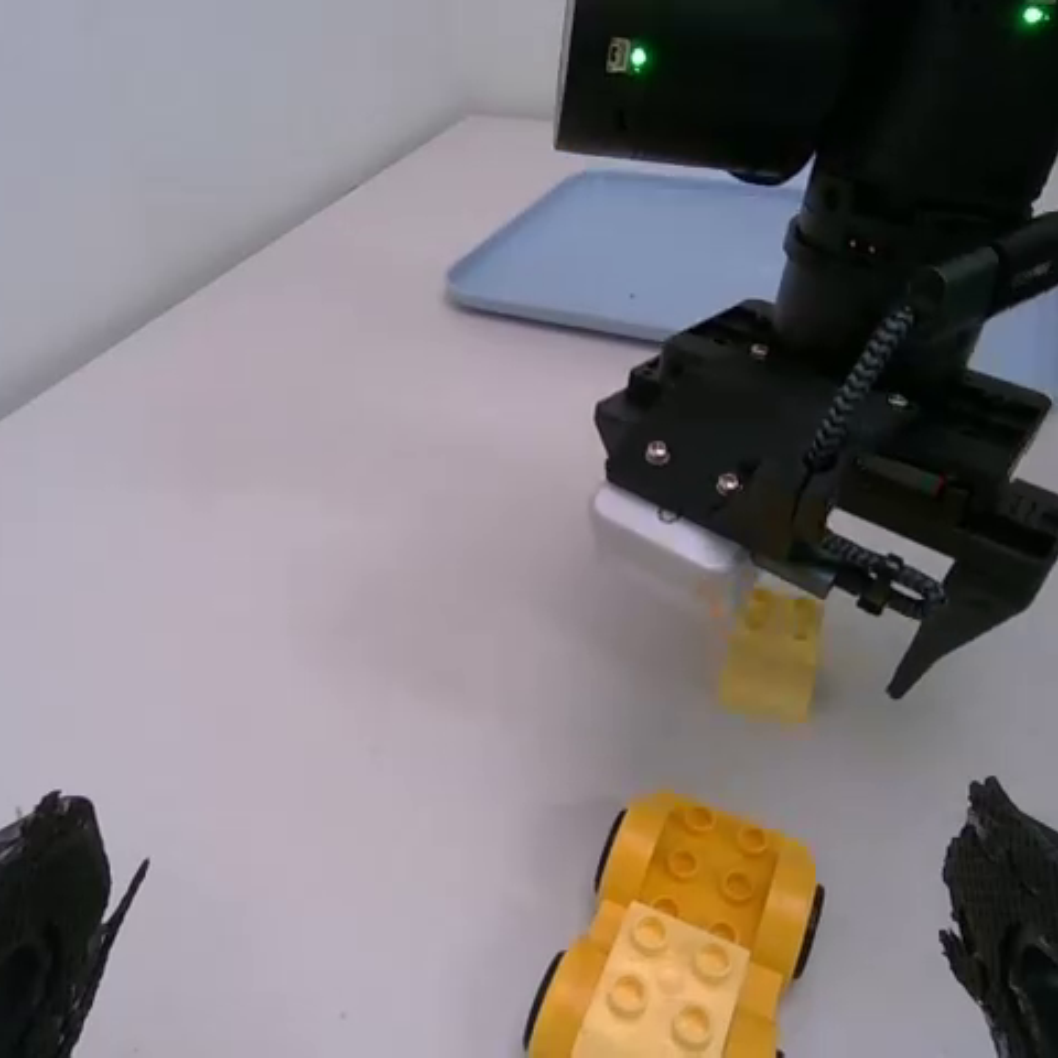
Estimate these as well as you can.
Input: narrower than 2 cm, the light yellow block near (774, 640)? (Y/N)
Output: N
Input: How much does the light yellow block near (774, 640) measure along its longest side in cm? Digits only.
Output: 5
